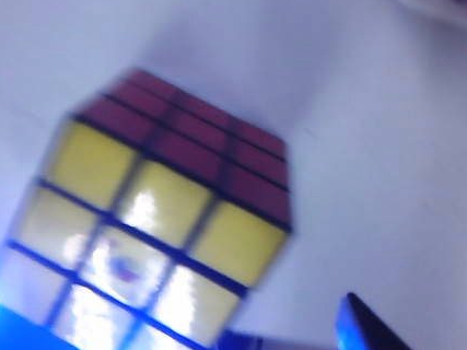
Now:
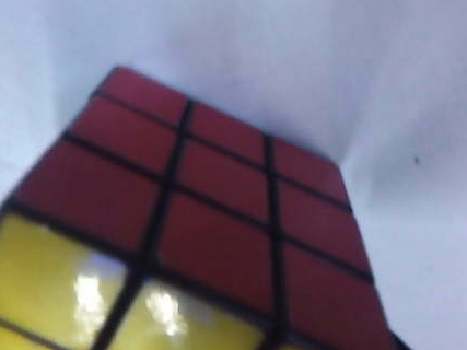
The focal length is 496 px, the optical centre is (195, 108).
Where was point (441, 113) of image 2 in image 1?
[328, 100]
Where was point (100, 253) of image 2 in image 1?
[84, 125]
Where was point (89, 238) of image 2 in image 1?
[78, 116]
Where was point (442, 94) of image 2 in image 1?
[329, 87]
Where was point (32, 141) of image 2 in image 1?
[42, 96]
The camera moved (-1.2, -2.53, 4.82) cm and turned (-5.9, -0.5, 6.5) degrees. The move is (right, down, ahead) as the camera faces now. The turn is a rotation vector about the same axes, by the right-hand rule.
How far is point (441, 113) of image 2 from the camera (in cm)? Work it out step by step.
Same point in image 1: (328, 100)
Lens distortion: small
Corrected for the turn = (328, 100) rotated by (5.9, 0.5, -6.5) degrees = (329, 33)
Disparity in x = 329 - 441 = -112 px
Pixels from centre = 329 - 195 = 134 px
Depth = (focal length × move right - pixels from centre × move ahead) / disparity = (496 × (-1.2) - 134 × 4.82) / (-112) = (-595.2 - 645.88) / (-112) = -1241.08 / (-112) = 11.1 cm
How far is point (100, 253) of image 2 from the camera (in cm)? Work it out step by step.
Same point in image 1: (84, 125)
Lens distortion: small
Corrected for the turn = (84, 125) rotated by (5.9, 0.5, -6.5) degrees = (88, 86)
Disparity in y = 86 - 253 = -167 px
Pixels from centre = 86 - 108 = -22 px
Depth = (focal length × move down - pixels from centre × move ahead) / disparity = (496 × (-2.53) - (-22) × 4.82) / (-167) = (-1254.88 - (-106.04)) / (-167) = -1148.84 / (-167) = 6.9 cm
